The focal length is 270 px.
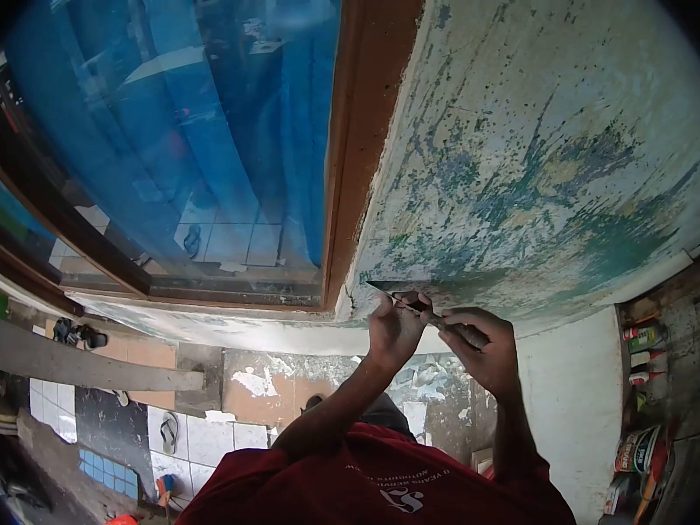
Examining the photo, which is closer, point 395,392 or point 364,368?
point 364,368

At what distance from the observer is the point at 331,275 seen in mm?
434

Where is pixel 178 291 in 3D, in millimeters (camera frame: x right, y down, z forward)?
(-438, 71, 584)

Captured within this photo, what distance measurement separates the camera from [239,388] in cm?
127.7

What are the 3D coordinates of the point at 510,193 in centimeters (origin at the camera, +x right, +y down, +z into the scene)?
(15.0, -6.5, 21.5)

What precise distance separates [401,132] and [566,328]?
1.356 metres

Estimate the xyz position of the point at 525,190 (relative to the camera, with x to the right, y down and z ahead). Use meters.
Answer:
(0.165, -0.070, 0.208)

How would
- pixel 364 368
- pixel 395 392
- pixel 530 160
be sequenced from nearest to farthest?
pixel 530 160, pixel 364 368, pixel 395 392

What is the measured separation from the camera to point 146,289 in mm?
564

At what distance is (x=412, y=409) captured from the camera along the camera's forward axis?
1.320 meters

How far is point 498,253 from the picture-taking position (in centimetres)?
32.6

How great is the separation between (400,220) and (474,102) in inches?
5.67

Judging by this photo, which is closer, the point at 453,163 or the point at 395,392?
the point at 453,163

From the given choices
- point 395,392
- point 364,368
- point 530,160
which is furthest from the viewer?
point 395,392

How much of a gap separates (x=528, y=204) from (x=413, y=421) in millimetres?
1436

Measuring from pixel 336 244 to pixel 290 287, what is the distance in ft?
1.012

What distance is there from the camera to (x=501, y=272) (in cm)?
38.3

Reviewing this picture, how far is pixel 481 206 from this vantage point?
0.236 meters

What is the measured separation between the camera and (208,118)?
1.422 metres

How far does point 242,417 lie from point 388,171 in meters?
1.502

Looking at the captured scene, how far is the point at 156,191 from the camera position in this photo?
1.631m

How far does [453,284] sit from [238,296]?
1.546 feet
